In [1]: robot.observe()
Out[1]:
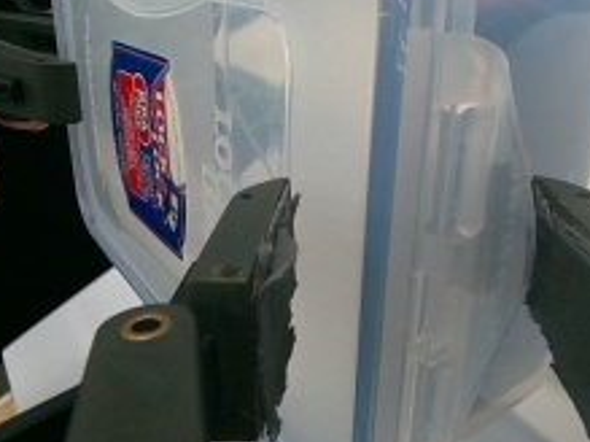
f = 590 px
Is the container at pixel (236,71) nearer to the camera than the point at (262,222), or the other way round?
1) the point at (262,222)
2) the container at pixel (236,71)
1)
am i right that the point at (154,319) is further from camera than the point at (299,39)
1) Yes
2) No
2)
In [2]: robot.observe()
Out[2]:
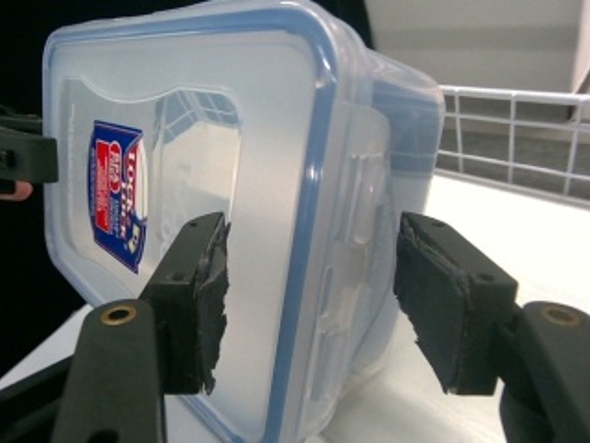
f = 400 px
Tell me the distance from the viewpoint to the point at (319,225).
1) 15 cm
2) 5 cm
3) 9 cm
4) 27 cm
3)
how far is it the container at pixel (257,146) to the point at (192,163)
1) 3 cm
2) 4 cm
2)
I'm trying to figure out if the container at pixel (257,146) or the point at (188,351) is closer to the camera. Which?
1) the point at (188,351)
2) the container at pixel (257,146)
1)
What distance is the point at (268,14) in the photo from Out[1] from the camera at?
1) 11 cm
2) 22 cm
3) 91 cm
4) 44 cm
1)
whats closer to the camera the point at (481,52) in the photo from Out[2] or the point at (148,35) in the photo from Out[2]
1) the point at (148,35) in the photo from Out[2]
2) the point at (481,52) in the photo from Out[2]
1)
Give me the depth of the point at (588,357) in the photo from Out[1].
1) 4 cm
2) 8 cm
2)
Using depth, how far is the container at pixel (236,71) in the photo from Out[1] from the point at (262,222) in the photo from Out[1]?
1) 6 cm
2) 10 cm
1)
